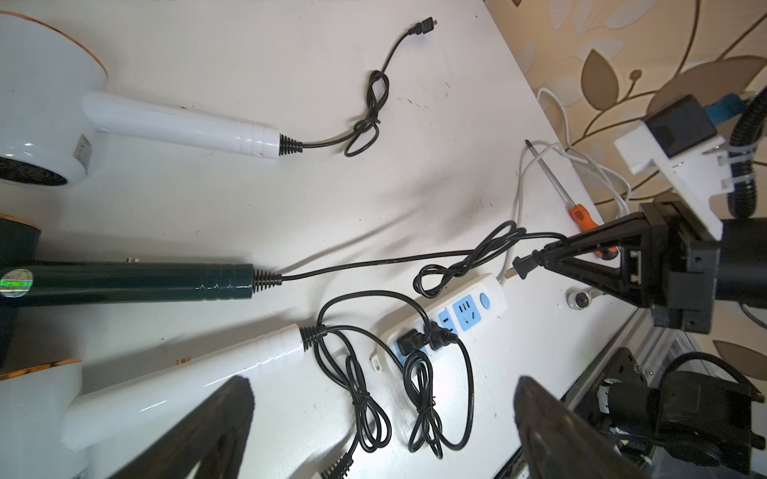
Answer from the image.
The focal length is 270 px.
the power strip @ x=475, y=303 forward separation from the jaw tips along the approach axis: 21.2 centimetres
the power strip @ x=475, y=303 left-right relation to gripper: Right
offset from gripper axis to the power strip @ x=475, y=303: Right: 12.2 centimetres, then down: 13.9 centimetres
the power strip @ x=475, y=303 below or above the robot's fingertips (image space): Above
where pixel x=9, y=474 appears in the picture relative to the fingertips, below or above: Below
